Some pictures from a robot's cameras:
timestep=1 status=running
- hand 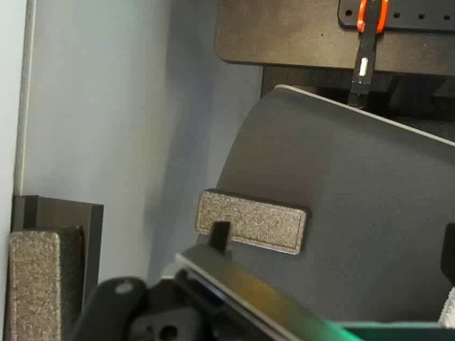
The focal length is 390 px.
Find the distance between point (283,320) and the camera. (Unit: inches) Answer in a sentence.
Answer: The camera's distance to point (283,320) comes out to 3.2 inches.
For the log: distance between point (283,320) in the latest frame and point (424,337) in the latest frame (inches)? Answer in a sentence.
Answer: The distance of point (283,320) in the latest frame from point (424,337) in the latest frame is about 1.3 inches.
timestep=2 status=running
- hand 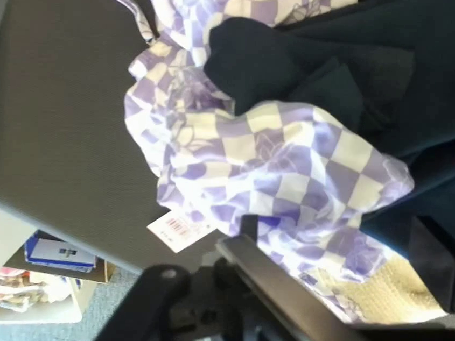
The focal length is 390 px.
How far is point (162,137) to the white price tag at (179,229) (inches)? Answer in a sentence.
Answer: The distance of point (162,137) from the white price tag at (179,229) is about 5.0 inches.
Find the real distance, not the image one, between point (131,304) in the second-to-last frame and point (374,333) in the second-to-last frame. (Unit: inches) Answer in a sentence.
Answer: The direct distance between point (131,304) in the second-to-last frame and point (374,333) in the second-to-last frame works out to 2.3 inches.
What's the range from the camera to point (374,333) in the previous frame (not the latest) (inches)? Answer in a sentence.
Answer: The depth of point (374,333) in the previous frame (not the latest) is 3.4 inches.
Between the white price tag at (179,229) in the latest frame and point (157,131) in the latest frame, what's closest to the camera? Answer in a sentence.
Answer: Between the white price tag at (179,229) in the latest frame and point (157,131) in the latest frame, the one closer to the camera is point (157,131) in the latest frame.
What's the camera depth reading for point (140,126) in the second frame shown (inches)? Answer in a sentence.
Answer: Judging by eye, point (140,126) in the second frame shown is 10.6 inches from the camera.
